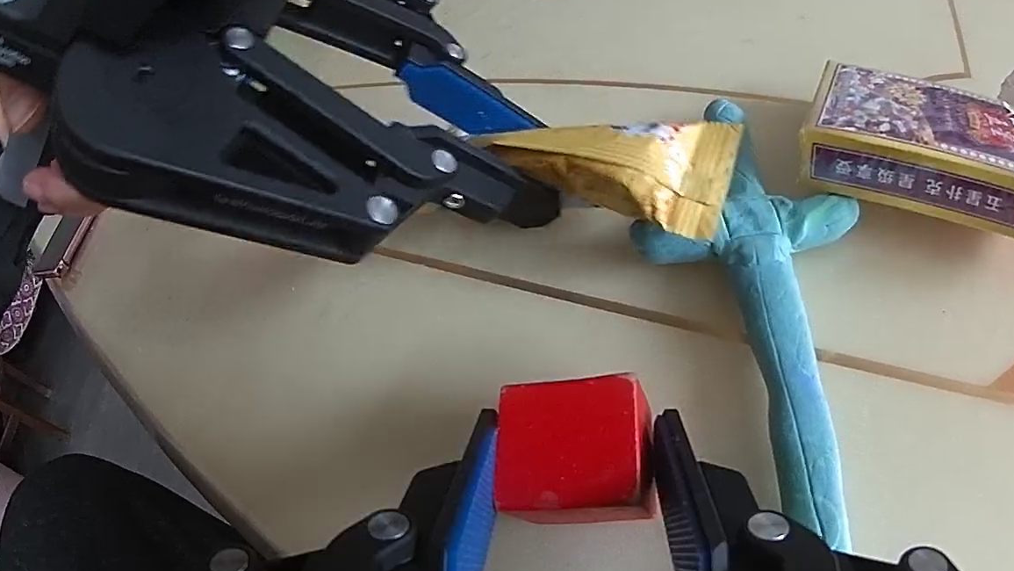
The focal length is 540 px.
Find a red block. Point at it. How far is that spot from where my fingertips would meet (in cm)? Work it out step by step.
Where the fingertips would meet: at (582, 439), depth ≈ 12.9 cm
Red block: at (568, 444), depth ≈ 10.6 cm
Ahead = object depth − fingertip depth = 10.6 − 12.9 = -2.3 cm
Right of the fingertips ≈ -0.3 cm
Down from the fingertips ≈ -0.5 cm
Total distance = √(ahead² + right² + down²) = √((-2.3)² + (-0.3)² + (-0.5)²) = 2.4 cm
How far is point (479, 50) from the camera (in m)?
0.263
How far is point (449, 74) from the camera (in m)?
0.156
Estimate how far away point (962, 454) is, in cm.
10.8
